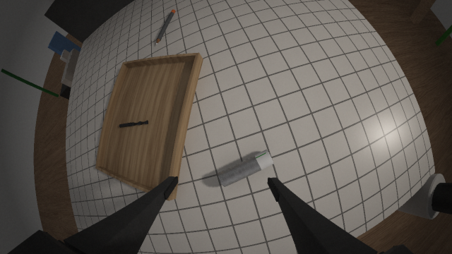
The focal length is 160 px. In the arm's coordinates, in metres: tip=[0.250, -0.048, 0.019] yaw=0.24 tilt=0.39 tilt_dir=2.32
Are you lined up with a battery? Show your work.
Battery: at (245, 168)
Where the gripper would land: (236, 174)
Gap right in the image ≈ 0.010 m
Gap up in the image ≈ 0.008 m
Image right, in the arm's axes = (cos(yaw), sin(yaw)) = (cos(0.24), sin(0.24)) = (0.971, 0.238)
Image up, in the arm's axes = (-sin(yaw), cos(yaw)) = (-0.238, 0.971)
Move = gap right × image right + gap up × image up = 0.010 × (0.971, 0.238) + 0.008 × (-0.238, 0.971) = (0.008, 0.010) m
Target = tip + move = (0.250, -0.048) + (0.008, 0.010) = (0.258, -0.038) m
Distance to move = √(0.008² + 0.010²) = 0.013 m
Lined up (within 0.02 m)? 0.013 < 0.02, so yes
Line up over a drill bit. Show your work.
Drill bit: at (133, 124)
Where the gripper would land: (236, 174)
Gap right in the image ≈ -0.187 m
Gap up in the image ≈ 0.076 m
Image right, in the arm's axes = (cos(yaw), sin(yaw)) = (cos(0.24), sin(0.24)) = (0.971, 0.238)
Image up, in the arm's axes = (-sin(yaw), cos(yaw)) = (-0.238, 0.971)
Move = gap right × image right + gap up × image up = -0.187 × (0.971, 0.238) + 0.076 × (-0.238, 0.971) = (-0.200, 0.029) m
Target = tip + move = (0.250, -0.048) + (-0.200, 0.029) = (0.050, -0.019) m
Distance to move = √((-0.200)² + 0.029²) = 0.202 m
Already lined up (within 0.02 m)? 0.202 ≥ 0.02, so no
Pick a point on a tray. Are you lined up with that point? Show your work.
Tray: at (156, 104)
Where the gripper would land: (236, 174)
Gap right in the image ≈ -0.141 m
Gap up in the image ≈ 0.110 m
Image right, in the arm's axes = (cos(yaw), sin(yaw)) = (cos(0.24), sin(0.24)) = (0.971, 0.238)
Image up, in the arm's axes = (-sin(yaw), cos(yaw)) = (-0.238, 0.971)
Move = gap right × image right + gap up × image up = -0.141 × (0.971, 0.238) + 0.110 × (-0.238, 0.971) = (-0.163, 0.073) m
Target = tip + move = (0.250, -0.048) + (-0.163, 0.073) = (0.087, 0.025) m
Distance to move = √((-0.163)² + 0.073²) = 0.179 m
Lined up (within 0.02 m)? 0.179 ≥ 0.02, so no
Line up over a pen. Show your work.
Pen: at (165, 26)
Where the gripper would land: (236, 174)
Gap right in the image ≈ -0.157 m
Gap up in the image ≈ 0.302 m
Image right, in the arm's axes = (cos(yaw), sin(yaw)) = (cos(0.24), sin(0.24)) = (0.971, 0.238)
Image up, in the arm's axes = (-sin(yaw), cos(yaw)) = (-0.238, 0.971)
Move = gap right × image right + gap up × image up = -0.157 × (0.971, 0.238) + 0.302 × (-0.238, 0.971) = (-0.224, 0.256) m
Target = tip + move = (0.250, -0.048) + (-0.224, 0.256) = (0.026, 0.208) m
Distance to move = √((-0.224)² + 0.256²) = 0.340 m
Already lined up (within 0.02 m)? 0.340 ≥ 0.02, so no
